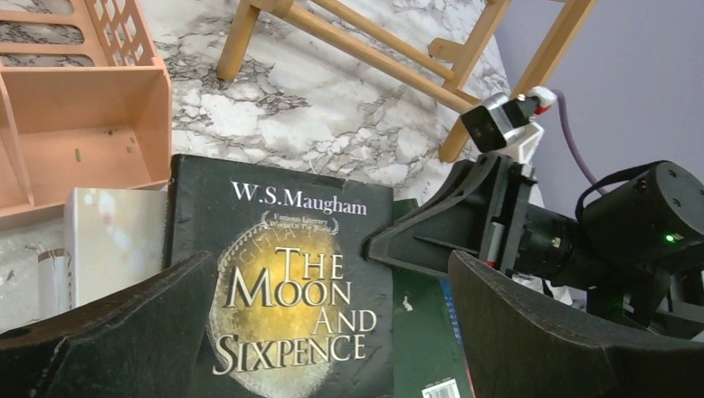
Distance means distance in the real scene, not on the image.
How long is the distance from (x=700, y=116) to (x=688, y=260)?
53.3 cm

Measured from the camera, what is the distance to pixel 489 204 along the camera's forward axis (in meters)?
0.282

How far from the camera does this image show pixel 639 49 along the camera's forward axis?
69.7cm

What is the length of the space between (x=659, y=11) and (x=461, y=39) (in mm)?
328

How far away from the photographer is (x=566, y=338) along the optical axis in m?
0.070

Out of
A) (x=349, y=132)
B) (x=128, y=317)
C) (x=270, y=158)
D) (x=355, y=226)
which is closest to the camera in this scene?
(x=128, y=317)

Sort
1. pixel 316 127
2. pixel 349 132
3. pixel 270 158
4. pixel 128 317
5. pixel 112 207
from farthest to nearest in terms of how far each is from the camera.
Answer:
pixel 349 132, pixel 316 127, pixel 270 158, pixel 112 207, pixel 128 317

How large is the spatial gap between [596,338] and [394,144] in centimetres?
47.1

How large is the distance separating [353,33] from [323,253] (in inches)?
14.36

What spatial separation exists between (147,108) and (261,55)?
0.169m

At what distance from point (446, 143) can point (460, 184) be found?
0.291 meters

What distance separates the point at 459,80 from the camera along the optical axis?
1.913ft

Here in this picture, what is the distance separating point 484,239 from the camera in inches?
11.00

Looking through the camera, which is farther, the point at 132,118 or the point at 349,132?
the point at 349,132

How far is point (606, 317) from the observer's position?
30.6 cm

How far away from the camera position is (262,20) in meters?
0.431

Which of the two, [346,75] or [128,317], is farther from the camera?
[346,75]

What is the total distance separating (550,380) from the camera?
0.245 ft

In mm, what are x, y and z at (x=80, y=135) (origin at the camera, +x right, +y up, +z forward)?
(-198, 47, 284)

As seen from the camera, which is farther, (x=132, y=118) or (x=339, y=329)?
(x=132, y=118)

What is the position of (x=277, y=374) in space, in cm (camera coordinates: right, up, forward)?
(-4.5, -10.6, 23.2)

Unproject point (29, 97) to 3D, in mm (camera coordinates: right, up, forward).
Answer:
(-184, 58, 222)

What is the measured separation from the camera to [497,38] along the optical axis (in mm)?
879
